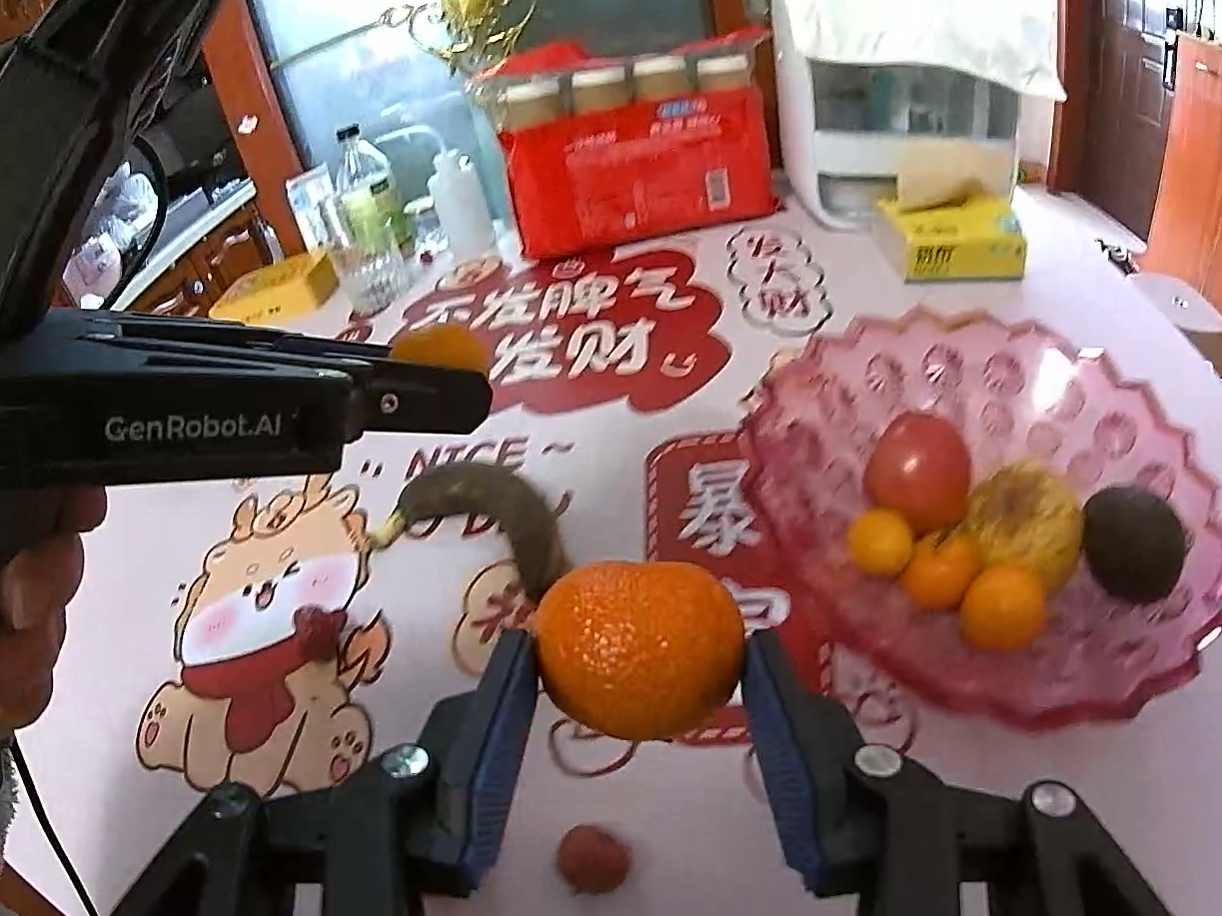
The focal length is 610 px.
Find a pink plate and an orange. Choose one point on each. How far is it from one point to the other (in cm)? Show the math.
Pink plate: at (1022, 395), depth ≈ 33.4 cm
Orange: at (638, 646), depth ≈ 10.3 cm
Gap across the image ≈ 26.1 cm
Depth gap = 33.4 - 10.3 = 23.1 cm
Straight-line distance = √(gap across the image² + depth gap²) = √(26.1² + 23.1²) = 34.9 cm
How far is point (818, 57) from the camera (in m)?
0.425
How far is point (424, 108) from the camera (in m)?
0.673
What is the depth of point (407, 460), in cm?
43.5
